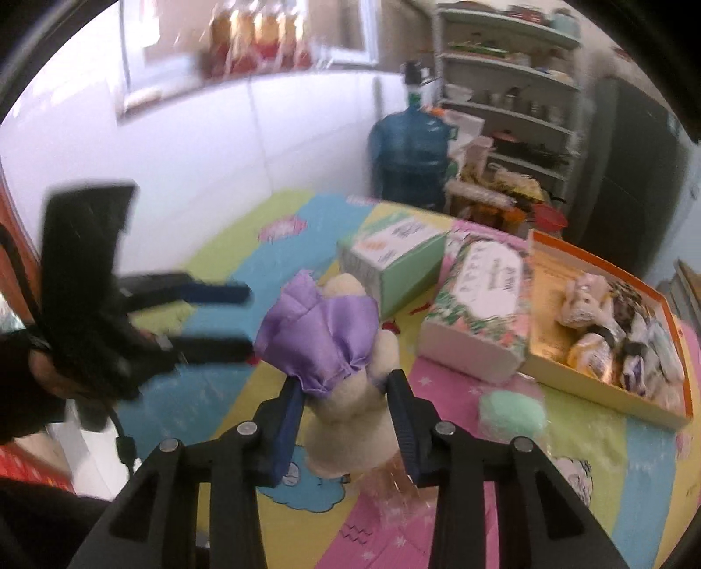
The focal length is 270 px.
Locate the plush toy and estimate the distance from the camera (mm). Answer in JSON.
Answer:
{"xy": [346, 363], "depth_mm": 112}

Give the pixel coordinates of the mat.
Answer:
[592,482]

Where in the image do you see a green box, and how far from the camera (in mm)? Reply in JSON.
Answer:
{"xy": [394, 258], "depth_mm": 222}

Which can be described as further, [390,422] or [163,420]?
[163,420]

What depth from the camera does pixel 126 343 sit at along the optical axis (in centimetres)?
10.1

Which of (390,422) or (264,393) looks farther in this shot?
(264,393)

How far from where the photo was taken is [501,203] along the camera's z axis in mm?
791

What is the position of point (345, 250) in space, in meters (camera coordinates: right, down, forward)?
(-0.001, -0.052, 0.249)

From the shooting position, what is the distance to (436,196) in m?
0.93

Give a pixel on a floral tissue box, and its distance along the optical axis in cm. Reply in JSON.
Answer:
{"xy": [482, 302], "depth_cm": 19.2}

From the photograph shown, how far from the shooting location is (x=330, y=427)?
12.3cm

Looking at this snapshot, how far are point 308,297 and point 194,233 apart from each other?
1.291 ft

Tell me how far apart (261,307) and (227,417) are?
0.13 meters

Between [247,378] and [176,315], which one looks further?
[176,315]

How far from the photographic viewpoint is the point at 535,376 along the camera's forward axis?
191 millimetres

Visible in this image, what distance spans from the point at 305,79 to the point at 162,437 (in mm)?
722

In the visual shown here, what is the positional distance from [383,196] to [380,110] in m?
0.36

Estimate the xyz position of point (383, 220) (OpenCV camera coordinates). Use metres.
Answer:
(0.038, -0.089, 0.271)

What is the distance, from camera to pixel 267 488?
0.16 m

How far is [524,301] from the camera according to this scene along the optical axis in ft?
0.63

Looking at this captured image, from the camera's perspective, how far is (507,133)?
1.42 m
